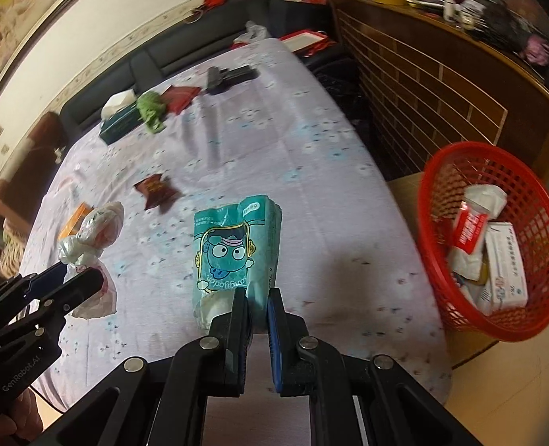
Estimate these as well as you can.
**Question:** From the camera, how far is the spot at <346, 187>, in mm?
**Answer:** 255 mm.

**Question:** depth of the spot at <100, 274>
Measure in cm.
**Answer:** 13.2 cm.

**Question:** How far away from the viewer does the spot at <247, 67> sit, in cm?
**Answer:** 45.1 cm.

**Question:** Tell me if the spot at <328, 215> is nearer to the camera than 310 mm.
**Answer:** Yep.

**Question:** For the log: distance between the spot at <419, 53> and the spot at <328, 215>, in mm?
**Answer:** 596 mm.

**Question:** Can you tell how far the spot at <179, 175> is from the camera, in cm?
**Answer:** 35.3 cm.

